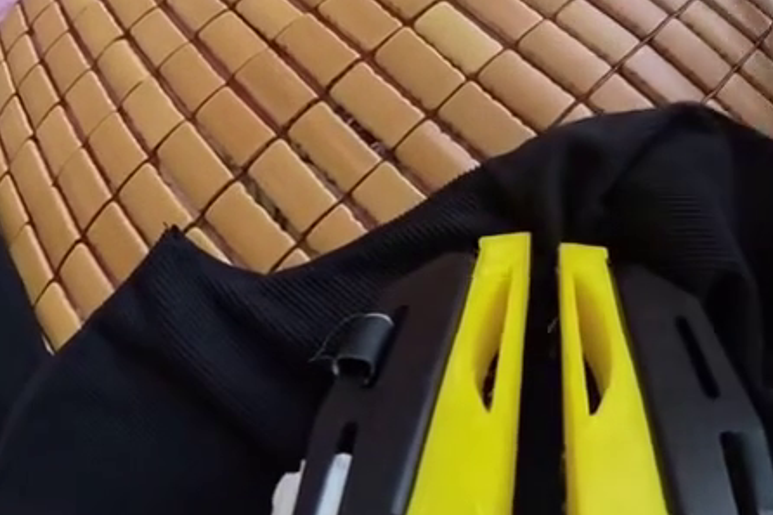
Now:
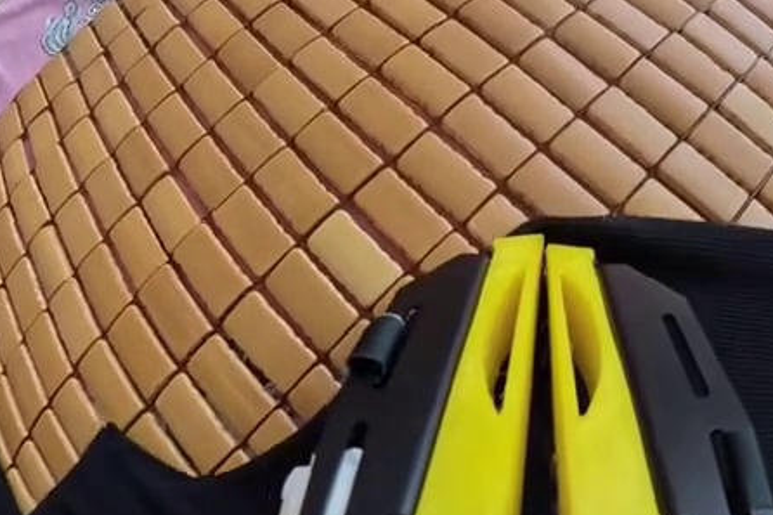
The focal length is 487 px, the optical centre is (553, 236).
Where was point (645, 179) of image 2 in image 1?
[692, 1]
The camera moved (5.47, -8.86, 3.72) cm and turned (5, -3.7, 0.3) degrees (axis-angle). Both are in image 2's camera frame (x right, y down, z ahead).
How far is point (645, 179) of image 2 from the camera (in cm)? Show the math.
In image 1: (692, 1)
Lens distortion: too large to triangulate
Depth ≈ 23.0 cm
